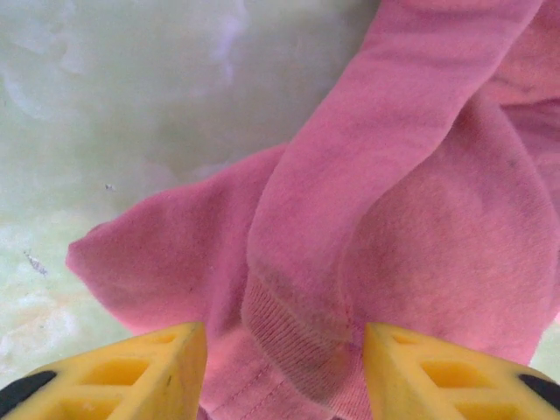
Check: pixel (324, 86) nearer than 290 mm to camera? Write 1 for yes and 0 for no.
1

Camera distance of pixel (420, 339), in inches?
3.1

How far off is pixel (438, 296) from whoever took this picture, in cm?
10.8

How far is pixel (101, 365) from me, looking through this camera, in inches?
2.7

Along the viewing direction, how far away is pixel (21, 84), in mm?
137

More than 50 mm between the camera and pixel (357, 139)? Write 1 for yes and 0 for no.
1

